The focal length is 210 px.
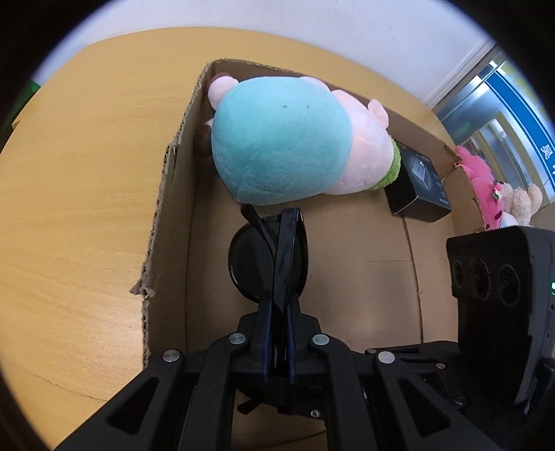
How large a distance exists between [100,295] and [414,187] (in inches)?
13.57

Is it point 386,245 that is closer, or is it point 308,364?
point 308,364

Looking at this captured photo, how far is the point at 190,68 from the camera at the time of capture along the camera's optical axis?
0.254 metres

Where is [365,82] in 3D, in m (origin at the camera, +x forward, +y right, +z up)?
(0.447, 0.243, 0.441)

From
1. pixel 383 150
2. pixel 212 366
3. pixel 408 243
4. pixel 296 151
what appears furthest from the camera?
pixel 408 243

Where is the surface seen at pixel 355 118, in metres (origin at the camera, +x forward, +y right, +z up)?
(0.149, 0.063, 0.100)

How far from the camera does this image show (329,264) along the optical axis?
0.649ft

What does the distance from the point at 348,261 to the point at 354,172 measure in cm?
8.8

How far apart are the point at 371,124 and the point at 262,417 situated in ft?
0.888

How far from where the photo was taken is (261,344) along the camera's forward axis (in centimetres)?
7.5

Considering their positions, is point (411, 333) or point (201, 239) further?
point (411, 333)

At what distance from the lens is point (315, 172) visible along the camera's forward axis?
0.148 m

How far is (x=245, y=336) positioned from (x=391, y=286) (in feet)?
0.645

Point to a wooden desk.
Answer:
(87, 208)

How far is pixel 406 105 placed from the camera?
49.8 centimetres

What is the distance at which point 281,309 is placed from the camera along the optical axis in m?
0.105

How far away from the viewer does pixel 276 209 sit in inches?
7.83

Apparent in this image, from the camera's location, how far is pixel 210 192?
184 millimetres
